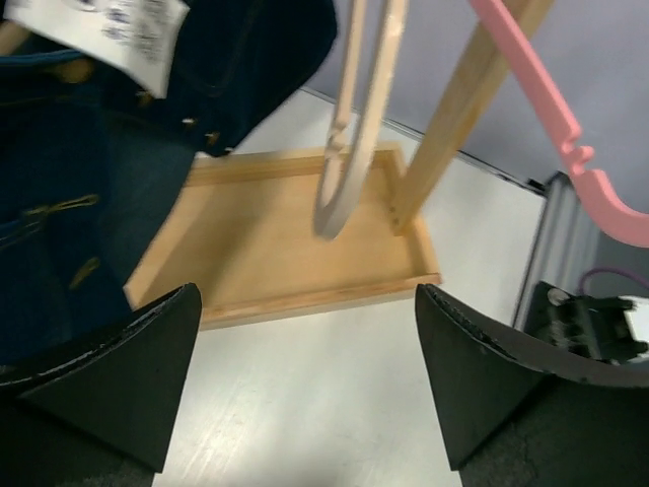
Along the tool axis, the dark blue denim garment at column 95, row 157 sits beyond the tool tip by 4.7 inches.
To be in line with the dark blue denim garment at column 95, row 157, the fingertips should slide 5.5 inches to the left.
